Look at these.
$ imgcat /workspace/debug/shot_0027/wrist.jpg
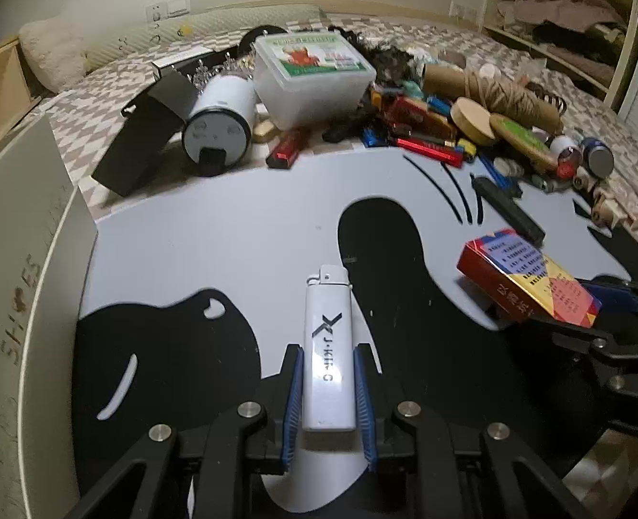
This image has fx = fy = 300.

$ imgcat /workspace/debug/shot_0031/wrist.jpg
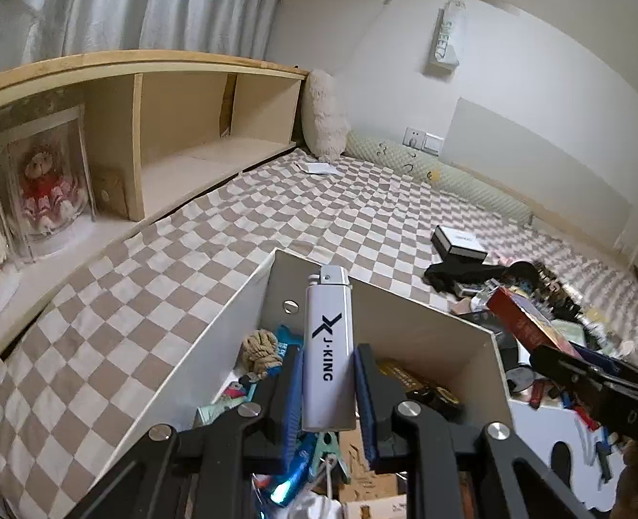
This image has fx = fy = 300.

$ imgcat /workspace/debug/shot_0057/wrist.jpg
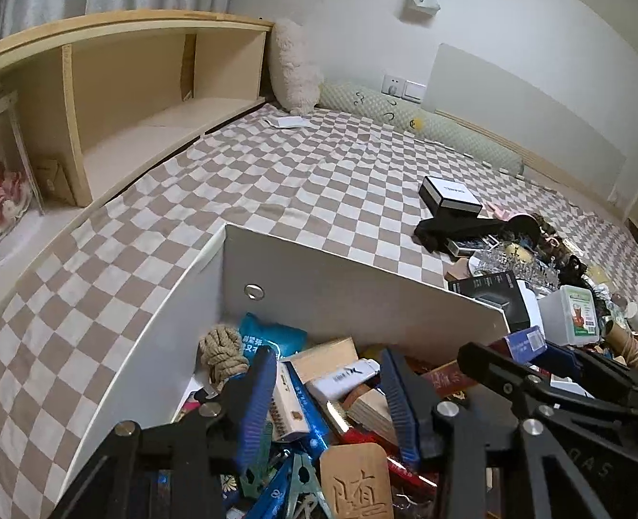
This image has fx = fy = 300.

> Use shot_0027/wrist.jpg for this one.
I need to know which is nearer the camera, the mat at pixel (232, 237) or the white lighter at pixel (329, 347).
The white lighter sits closer.
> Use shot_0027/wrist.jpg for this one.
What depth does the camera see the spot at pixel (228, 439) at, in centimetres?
Roughly 6 cm from the viewpoint.
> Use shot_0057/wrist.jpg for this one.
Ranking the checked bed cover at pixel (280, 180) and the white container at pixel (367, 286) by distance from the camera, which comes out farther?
Probably the checked bed cover.
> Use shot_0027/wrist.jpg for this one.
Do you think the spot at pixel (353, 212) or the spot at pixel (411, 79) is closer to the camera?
Looks like the spot at pixel (353, 212).
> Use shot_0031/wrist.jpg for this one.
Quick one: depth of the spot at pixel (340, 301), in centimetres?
I'd estimate 14 cm.
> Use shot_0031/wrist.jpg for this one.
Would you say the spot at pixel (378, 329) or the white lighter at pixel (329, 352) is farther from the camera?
The spot at pixel (378, 329) is further away.
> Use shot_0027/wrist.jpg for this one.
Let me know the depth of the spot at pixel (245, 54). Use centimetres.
The spot at pixel (245, 54) sits about 40 cm away.
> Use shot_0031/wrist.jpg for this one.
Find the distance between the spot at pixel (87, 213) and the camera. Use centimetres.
I'd estimate 39 cm.
